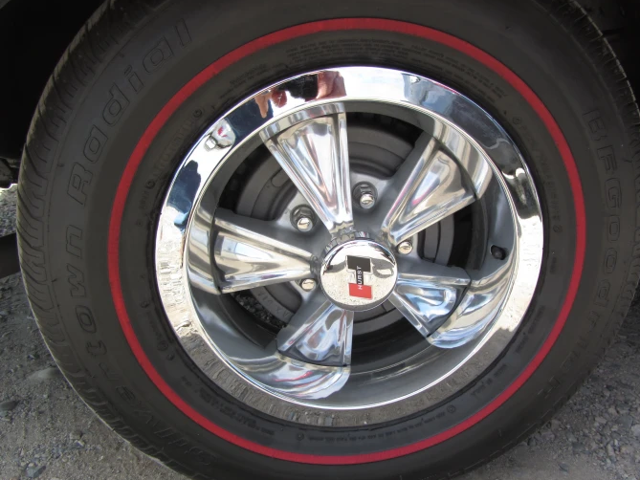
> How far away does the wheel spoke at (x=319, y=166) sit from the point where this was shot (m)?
The wheel spoke at (x=319, y=166) sits about 0.961 meters away.
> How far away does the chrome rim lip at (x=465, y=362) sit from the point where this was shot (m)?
The chrome rim lip at (x=465, y=362) sits about 1.019 meters away.
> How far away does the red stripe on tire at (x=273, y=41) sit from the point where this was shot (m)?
The red stripe on tire at (x=273, y=41) sits about 0.857 meters away.
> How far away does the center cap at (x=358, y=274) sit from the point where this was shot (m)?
The center cap at (x=358, y=274) sits about 0.991 meters away.
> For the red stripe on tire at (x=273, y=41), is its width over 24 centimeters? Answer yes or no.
Yes
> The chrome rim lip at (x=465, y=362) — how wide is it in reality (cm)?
Something like 40.2 centimeters.
